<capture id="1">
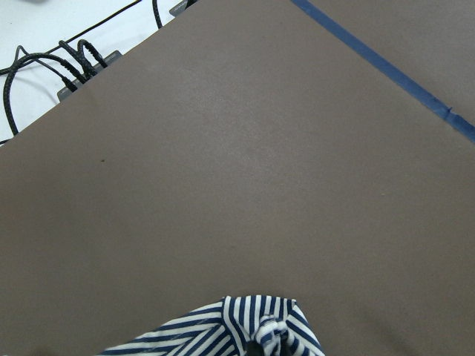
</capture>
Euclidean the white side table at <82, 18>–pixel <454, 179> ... 45.8 cm
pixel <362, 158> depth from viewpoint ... 24.1 cm
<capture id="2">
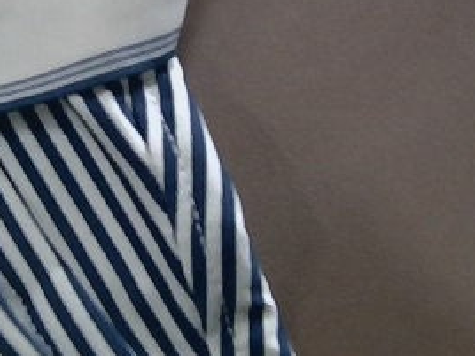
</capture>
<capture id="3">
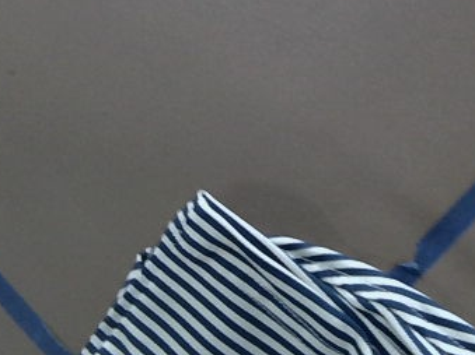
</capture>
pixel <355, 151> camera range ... 25.4 cm
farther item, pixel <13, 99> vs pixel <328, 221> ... pixel <13, 99>
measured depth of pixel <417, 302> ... 23.9 cm
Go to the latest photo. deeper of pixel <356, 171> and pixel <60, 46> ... pixel <60, 46>
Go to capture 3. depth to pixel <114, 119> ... 28.4 cm
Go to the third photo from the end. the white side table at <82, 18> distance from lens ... 44.4 cm
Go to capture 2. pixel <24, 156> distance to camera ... 17.6 cm
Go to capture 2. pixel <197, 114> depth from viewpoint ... 17.8 cm
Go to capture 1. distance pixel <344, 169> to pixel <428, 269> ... 8.1 cm
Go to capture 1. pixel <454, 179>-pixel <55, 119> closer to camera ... pixel <454, 179>
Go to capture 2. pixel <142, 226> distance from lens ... 17.4 cm
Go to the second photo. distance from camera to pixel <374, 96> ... 18.1 cm
